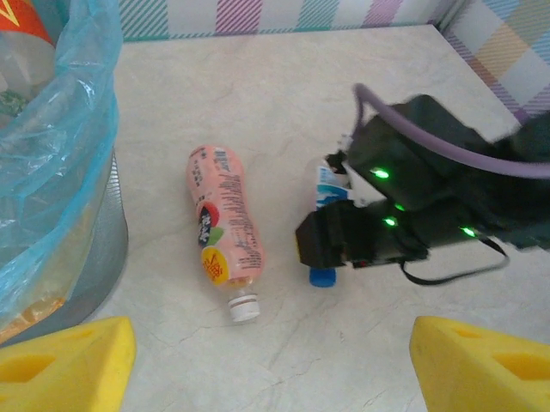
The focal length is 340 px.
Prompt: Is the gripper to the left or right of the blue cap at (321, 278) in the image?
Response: left

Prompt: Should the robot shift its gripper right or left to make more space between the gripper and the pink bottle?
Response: right

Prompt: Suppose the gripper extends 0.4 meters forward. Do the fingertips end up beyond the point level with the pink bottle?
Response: yes

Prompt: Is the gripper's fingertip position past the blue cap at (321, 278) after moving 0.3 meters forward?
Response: yes

